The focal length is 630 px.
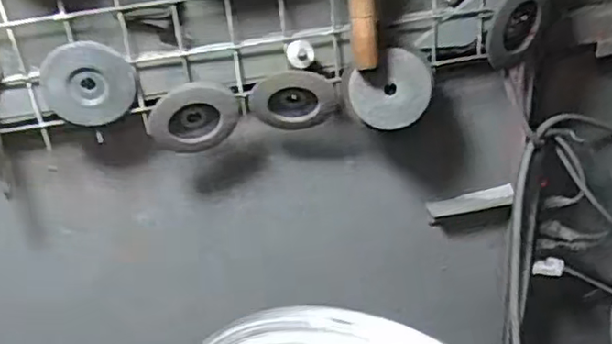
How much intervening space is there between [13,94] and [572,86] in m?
0.677

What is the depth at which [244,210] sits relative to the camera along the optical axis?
2.683ft

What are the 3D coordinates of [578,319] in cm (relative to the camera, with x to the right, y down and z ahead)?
(48.6, 26.3, 112.4)

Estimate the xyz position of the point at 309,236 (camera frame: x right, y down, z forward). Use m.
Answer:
(0.004, 0.088, 0.856)

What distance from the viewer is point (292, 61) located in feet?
2.130

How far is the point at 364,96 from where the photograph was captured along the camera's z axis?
67.9 cm

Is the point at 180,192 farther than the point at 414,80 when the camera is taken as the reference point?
Yes

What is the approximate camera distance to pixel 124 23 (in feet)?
2.059

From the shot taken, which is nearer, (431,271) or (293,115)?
(293,115)

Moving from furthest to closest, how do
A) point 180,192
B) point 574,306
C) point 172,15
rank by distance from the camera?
1. point 574,306
2. point 180,192
3. point 172,15

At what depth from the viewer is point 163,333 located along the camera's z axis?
0.835 metres

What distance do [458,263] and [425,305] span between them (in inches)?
3.05

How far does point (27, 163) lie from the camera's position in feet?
2.425

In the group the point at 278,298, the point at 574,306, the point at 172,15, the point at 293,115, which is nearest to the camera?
the point at 172,15

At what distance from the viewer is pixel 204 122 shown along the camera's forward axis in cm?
68.2

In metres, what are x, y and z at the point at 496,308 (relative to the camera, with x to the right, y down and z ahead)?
(0.270, 0.194, 0.892)

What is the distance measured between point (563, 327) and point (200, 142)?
797mm

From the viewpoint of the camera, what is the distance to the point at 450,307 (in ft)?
2.943

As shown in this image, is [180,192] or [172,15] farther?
[180,192]

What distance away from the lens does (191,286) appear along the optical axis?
0.839 metres

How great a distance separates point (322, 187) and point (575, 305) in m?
0.590

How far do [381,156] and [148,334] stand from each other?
1.271 ft

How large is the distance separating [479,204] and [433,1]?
0.938 feet
